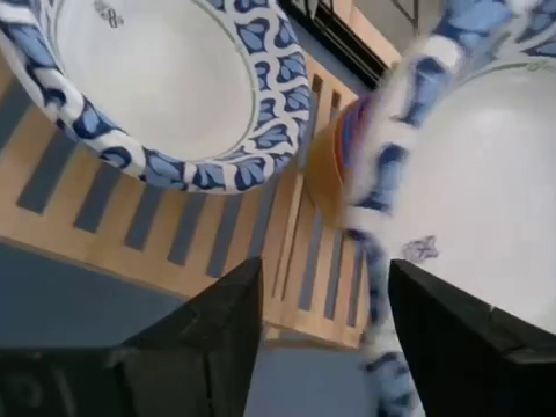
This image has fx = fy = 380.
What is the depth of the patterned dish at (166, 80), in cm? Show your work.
Physical size ~ 16.6 cm
Edge pixels: (30, 96), (308, 96)
Size in the image = 308 - 30 = 278 px
Distance = focal length * physical size / size in the image = 380 * 16.6 / 278 = 22.7 cm
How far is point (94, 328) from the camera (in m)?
0.339
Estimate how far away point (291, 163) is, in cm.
30.7
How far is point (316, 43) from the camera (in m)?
0.668
